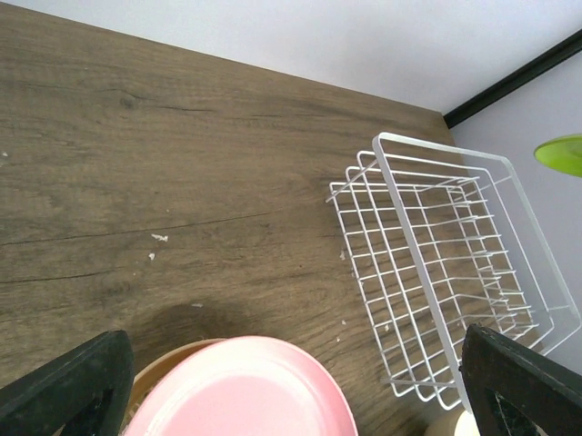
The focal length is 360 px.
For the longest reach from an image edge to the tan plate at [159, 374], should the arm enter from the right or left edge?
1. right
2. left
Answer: 1. right
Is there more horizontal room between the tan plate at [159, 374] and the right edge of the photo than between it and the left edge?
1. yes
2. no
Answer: 1. yes
